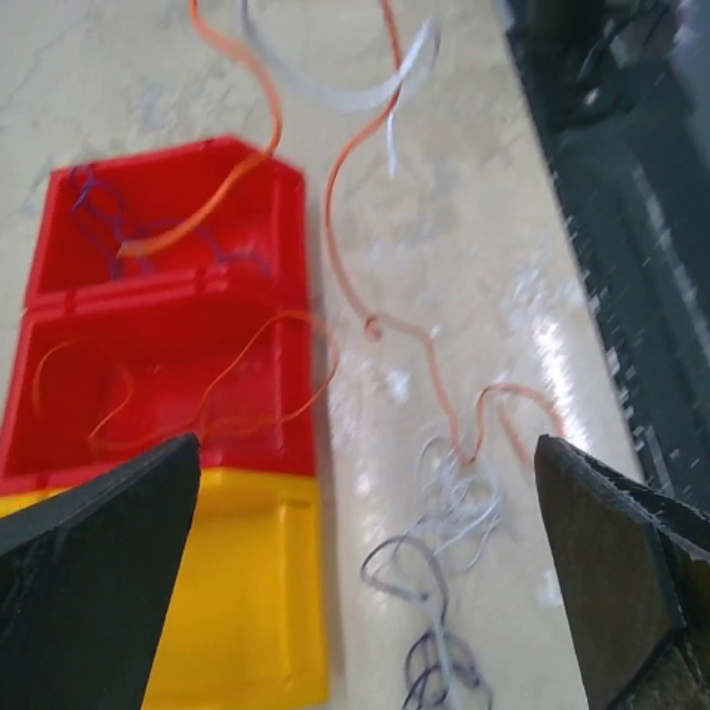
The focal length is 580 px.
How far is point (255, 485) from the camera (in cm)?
32.1
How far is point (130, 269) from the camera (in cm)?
46.3
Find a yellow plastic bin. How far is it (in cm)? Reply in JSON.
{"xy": [241, 647], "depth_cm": 34.2}
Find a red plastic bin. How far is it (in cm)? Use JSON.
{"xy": [102, 203], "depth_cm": 43.5}
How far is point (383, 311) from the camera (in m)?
0.424
